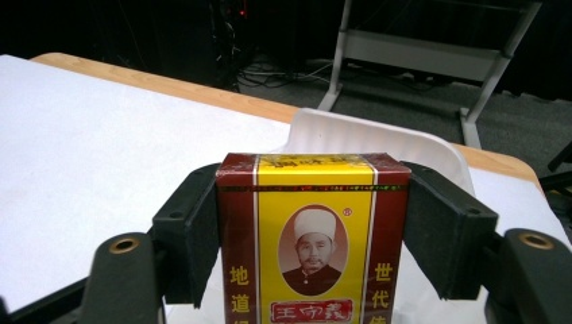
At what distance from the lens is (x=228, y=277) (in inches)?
3.63

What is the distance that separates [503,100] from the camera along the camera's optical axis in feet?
6.083

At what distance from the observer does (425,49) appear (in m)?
1.449

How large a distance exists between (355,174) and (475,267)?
37 mm

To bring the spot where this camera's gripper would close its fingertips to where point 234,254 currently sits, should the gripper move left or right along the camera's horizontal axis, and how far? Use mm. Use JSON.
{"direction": "left", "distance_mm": 25}

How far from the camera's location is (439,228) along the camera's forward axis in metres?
0.074

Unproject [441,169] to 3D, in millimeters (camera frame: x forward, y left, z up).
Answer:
(214, -115, -6)

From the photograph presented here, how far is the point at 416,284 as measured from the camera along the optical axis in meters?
0.228

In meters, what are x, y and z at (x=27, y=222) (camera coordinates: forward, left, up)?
(0.247, 0.219, -0.051)

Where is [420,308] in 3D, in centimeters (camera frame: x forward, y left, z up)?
(21.5, -9.9, -10.8)

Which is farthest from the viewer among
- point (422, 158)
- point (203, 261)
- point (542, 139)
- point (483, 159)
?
point (542, 139)

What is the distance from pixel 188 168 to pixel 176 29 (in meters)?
1.262

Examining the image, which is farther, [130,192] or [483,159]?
[483,159]

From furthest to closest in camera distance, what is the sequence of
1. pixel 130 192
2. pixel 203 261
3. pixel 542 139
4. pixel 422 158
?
pixel 542 139 → pixel 130 192 → pixel 422 158 → pixel 203 261

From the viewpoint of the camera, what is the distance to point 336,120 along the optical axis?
0.742 ft

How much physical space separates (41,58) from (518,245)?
67.4 centimetres

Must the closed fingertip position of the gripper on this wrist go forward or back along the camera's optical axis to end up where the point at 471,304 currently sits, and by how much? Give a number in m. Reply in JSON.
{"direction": "forward", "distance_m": 0.106}

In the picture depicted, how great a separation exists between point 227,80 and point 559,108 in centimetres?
204.4

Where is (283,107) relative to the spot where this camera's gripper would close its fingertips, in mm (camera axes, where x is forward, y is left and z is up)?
(319, 11, 86)

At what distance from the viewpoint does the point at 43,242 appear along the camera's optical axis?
23.5cm

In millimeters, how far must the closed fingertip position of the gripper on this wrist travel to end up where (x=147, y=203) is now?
211

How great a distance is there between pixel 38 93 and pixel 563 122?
7.700ft

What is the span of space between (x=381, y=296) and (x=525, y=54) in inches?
87.65

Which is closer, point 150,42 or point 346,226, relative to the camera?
point 346,226

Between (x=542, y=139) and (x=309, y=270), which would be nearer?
(x=309, y=270)

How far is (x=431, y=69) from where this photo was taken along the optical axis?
59.45 inches

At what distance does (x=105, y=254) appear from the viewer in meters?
0.060
